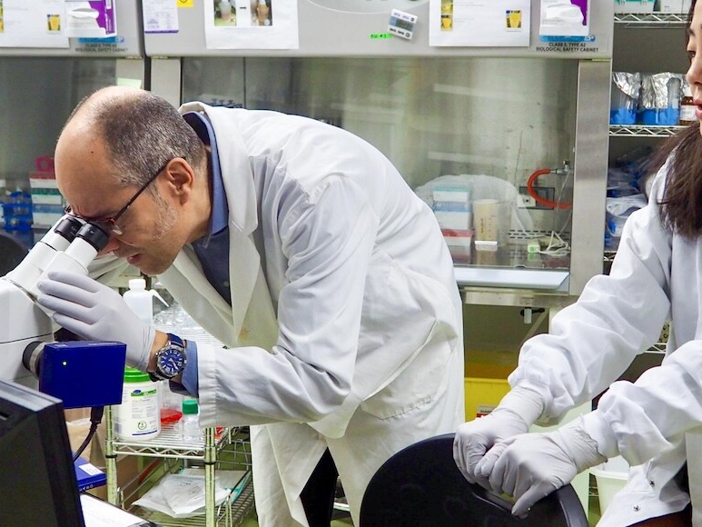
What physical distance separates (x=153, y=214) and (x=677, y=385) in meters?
0.75

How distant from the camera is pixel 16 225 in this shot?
3.30 metres

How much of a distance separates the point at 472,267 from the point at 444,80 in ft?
2.11

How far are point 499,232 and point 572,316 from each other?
1580 mm

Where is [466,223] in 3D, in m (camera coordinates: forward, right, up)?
(3.04, 0.37, 0.13)

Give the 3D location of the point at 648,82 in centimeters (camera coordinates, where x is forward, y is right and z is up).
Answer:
(282, 88, 54)

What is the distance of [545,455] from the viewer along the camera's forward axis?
1.13m

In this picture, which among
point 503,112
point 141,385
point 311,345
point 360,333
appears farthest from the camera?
point 503,112

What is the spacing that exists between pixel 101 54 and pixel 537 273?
1496 millimetres

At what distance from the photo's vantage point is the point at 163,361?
1278 mm

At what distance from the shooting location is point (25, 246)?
2.68 m

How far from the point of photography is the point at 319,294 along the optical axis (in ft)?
4.37

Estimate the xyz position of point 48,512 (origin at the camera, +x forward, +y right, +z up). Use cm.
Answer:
(66, -22, -18)

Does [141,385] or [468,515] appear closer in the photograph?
[468,515]

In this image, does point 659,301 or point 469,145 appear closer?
point 659,301

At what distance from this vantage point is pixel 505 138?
3.12 metres

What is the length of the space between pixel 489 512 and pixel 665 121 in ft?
6.65

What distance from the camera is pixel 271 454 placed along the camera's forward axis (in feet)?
5.89

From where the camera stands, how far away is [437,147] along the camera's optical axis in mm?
3165

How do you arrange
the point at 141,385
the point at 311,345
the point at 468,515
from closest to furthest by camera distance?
the point at 468,515 → the point at 311,345 → the point at 141,385

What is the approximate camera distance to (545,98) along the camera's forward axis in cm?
304

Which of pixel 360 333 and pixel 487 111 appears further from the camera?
pixel 487 111

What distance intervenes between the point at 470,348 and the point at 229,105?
1216 mm
